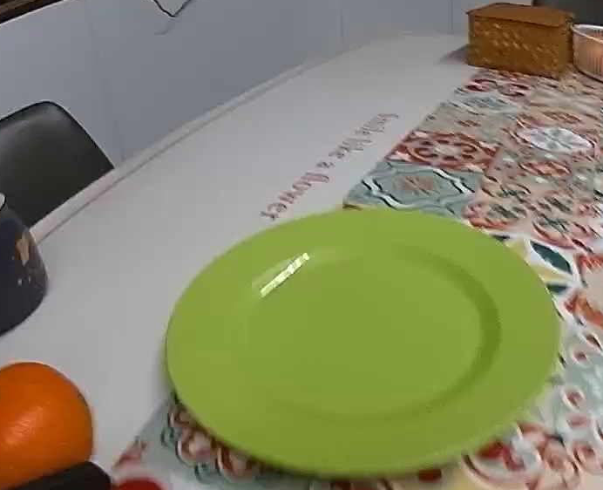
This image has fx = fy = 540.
Operator: what's the gap in depth from the spot at column 247, row 338 to the spot at column 3, row 163
Reply in plain English.
Robot: Depth difference is 9.4 inches.
Operator: Give me the depth of the spot at column 364, row 316. Reply in plain English.
Robot: It's roughly 12.3 inches from the lens.
Operator: How far into the scene is the spot at column 180, row 411, counting from the camera? Reply in plain English.
Robot: It's 10.8 inches away.
